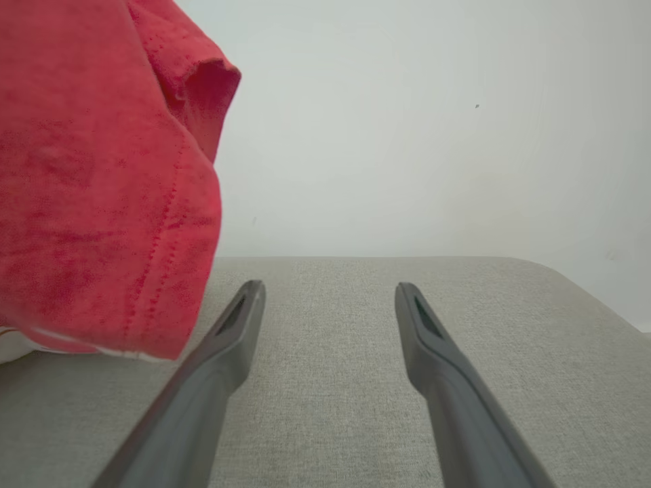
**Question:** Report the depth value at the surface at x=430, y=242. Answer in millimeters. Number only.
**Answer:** 639

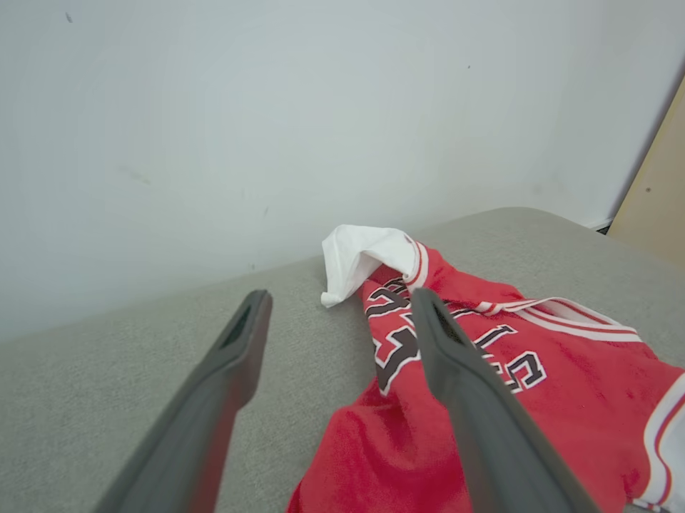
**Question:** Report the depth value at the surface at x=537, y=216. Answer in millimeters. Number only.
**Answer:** 606

